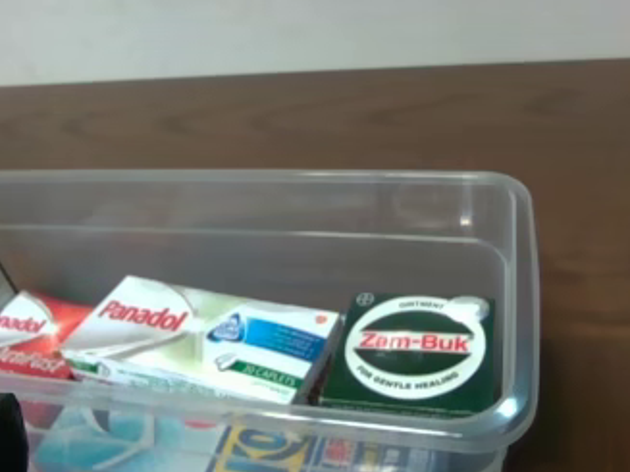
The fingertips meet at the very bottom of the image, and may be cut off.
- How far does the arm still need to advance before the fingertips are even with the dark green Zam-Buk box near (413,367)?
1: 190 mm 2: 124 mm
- 2
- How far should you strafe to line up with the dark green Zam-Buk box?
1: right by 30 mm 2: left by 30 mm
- 1
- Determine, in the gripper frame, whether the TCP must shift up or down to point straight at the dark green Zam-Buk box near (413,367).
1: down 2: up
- 1
